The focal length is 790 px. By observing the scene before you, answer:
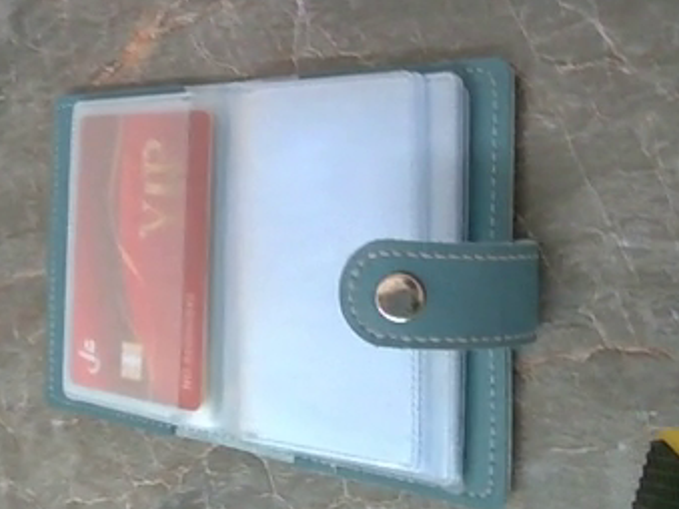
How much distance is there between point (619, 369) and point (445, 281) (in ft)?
0.150

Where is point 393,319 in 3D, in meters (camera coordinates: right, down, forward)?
(0.011, 0.013, 0.160)

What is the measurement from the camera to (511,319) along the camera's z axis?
0.166 m

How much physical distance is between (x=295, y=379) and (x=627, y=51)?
113 mm

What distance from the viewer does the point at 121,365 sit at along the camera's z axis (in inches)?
9.42

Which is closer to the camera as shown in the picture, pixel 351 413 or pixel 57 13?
pixel 351 413

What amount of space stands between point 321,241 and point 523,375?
58 millimetres

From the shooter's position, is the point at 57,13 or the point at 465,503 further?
the point at 57,13

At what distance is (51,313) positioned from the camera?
261mm

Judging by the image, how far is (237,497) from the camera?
23.0 cm

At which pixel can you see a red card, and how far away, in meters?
(141, 255), 0.233 meters

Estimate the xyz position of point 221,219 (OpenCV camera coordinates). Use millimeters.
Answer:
(-33, -10, 216)

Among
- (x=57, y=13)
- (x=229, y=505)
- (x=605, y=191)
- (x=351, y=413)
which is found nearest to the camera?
(x=605, y=191)

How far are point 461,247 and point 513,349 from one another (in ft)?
0.125

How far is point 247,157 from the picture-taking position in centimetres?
21.1

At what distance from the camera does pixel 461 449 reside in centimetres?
18.6

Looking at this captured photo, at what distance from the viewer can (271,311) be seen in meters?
0.208

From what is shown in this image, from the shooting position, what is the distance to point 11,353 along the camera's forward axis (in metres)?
0.282
